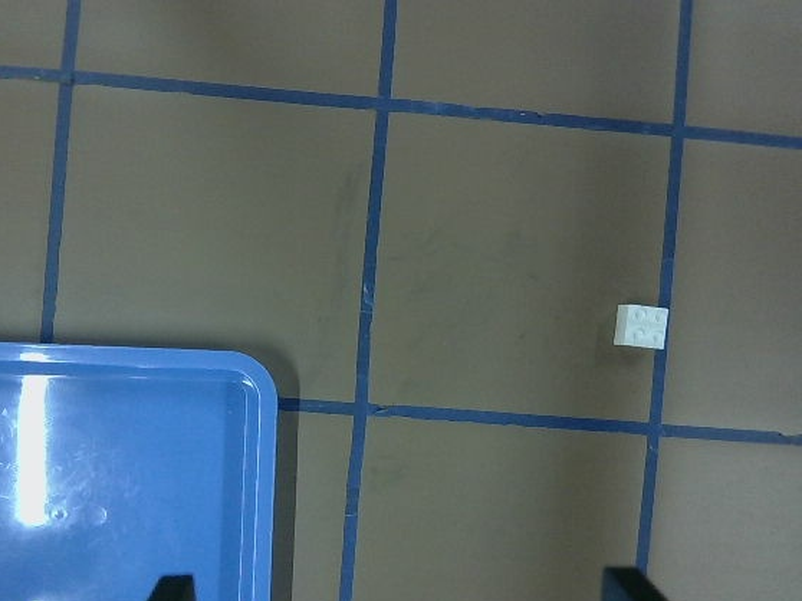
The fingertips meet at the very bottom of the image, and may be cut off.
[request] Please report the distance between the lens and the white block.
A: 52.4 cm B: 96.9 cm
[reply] A
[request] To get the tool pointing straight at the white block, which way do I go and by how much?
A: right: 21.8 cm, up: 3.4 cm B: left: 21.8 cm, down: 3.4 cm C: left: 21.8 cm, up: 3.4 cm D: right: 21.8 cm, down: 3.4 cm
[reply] A
